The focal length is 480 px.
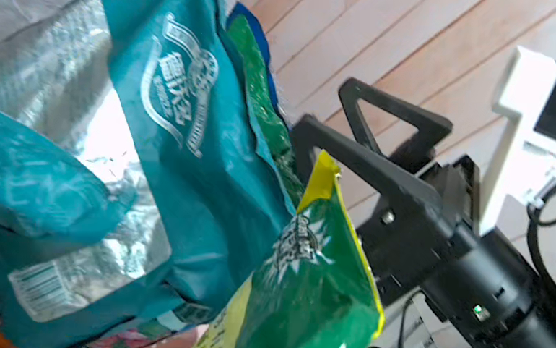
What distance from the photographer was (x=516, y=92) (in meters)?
0.227

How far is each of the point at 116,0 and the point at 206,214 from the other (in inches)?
5.27

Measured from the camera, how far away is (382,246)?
0.801ft

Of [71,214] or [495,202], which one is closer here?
[71,214]

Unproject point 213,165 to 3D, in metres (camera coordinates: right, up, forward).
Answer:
(-0.033, 0.005, 0.256)

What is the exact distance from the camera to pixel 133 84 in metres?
0.270

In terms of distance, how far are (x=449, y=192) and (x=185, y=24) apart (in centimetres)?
17.1

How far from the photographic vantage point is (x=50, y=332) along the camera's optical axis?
0.887 ft

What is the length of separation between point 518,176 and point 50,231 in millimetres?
212

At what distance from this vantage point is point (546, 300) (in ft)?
0.908

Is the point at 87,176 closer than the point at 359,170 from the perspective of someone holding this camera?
Yes

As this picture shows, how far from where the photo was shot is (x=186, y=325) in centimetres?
31.0

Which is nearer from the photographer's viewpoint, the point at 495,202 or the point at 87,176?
the point at 87,176

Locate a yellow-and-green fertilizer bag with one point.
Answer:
(274, 310)

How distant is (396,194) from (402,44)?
0.533 metres

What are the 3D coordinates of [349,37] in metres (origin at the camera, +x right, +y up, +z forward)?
(0.116, 0.205, 0.761)

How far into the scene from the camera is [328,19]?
77.5cm

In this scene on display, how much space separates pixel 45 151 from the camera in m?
0.167
